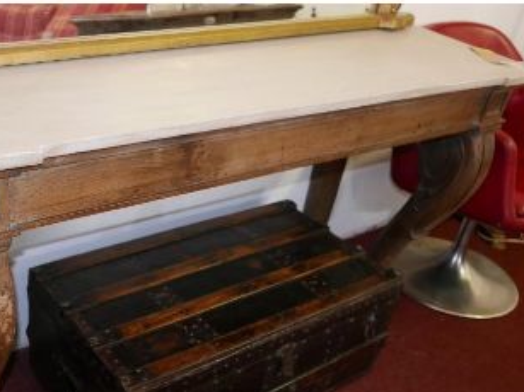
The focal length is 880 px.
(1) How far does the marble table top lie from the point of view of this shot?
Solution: 1.87m
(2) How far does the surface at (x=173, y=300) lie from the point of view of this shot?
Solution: 2.23m
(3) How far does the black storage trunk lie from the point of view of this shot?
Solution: 2.14m
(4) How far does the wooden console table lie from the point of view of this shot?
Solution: 1.75m
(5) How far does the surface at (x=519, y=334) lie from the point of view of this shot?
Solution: 2.96m
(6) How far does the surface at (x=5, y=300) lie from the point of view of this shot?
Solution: 1.74m
